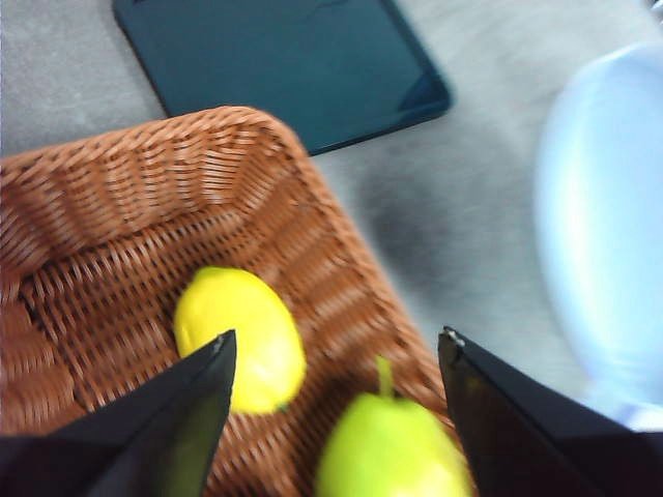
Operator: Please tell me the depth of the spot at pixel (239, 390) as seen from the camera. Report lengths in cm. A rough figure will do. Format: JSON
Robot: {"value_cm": 22}
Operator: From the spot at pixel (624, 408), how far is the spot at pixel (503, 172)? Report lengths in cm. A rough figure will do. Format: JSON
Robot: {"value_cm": 24}
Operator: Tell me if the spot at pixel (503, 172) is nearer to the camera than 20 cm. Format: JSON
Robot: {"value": false}
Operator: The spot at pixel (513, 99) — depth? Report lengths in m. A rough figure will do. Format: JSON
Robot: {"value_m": 0.51}
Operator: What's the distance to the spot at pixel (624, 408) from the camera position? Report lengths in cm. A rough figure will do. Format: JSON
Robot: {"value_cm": 41}
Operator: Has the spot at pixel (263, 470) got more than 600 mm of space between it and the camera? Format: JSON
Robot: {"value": false}
